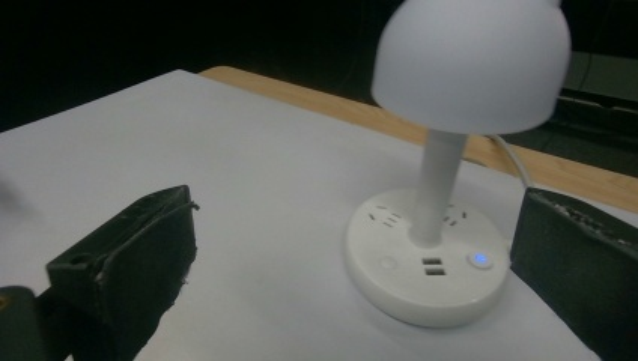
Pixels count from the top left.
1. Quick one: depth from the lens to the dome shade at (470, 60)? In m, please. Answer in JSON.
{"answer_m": 0.137}
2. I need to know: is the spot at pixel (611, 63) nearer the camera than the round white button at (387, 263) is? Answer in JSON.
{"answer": false}
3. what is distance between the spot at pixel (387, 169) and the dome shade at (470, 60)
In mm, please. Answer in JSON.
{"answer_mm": 227}
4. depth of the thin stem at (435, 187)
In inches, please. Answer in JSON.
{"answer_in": 8.0}
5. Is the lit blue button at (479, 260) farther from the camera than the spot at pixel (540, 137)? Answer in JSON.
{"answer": false}
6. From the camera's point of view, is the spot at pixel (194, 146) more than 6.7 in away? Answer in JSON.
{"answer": true}
